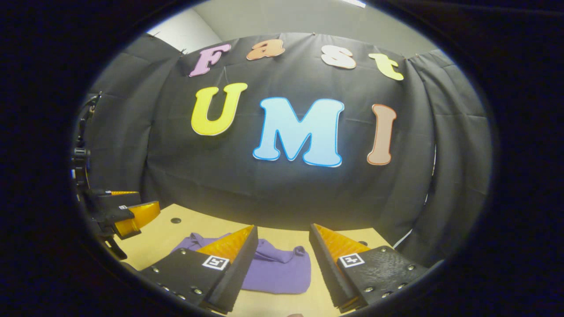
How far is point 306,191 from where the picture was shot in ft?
1.821

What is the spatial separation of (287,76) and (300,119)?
0.866 ft

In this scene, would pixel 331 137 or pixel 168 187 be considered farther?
pixel 168 187

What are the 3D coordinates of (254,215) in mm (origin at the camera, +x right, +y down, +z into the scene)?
(-130, 275, 587)

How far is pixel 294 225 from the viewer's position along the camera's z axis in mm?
582

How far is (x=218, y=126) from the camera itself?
586mm

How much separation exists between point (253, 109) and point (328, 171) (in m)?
0.437

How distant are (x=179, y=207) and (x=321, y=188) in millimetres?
745

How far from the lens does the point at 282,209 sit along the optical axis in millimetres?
574

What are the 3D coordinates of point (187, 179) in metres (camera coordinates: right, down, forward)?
(-0.488, 0.102, 0.598)

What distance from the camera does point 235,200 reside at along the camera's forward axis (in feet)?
1.924

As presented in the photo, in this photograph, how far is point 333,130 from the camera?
0.516 m

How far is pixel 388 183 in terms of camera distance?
0.533 meters

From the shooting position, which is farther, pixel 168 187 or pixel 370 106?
pixel 168 187

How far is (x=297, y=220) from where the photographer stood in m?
0.578

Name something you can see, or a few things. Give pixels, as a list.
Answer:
- garment (277, 270)

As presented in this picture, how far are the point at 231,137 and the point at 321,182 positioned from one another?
0.433 meters
